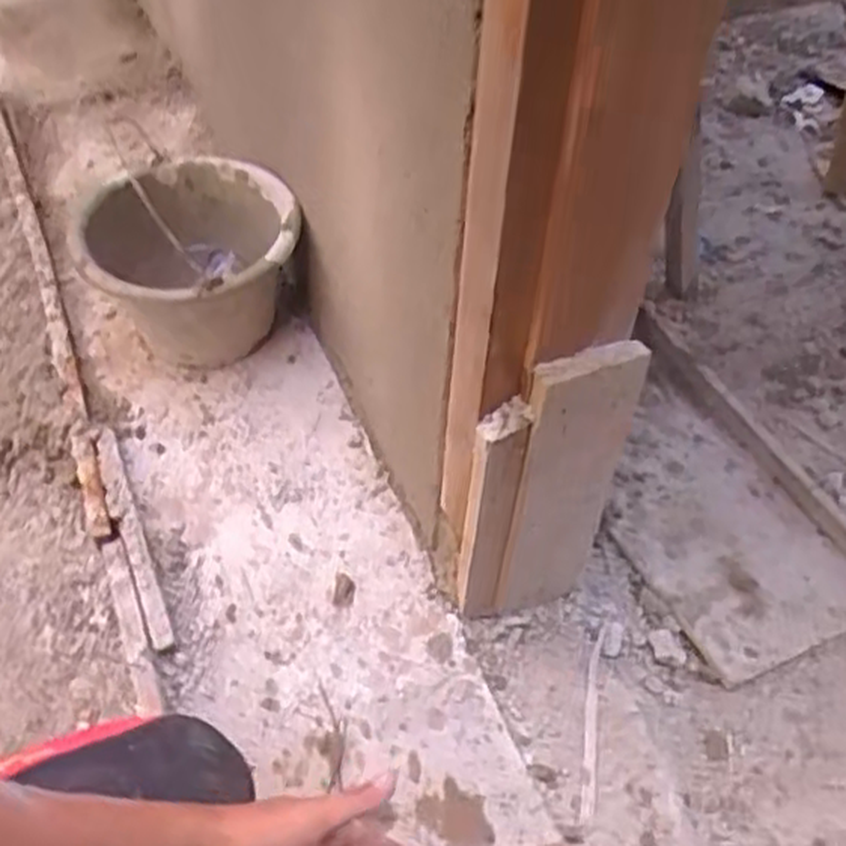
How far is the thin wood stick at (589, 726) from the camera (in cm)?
84.2
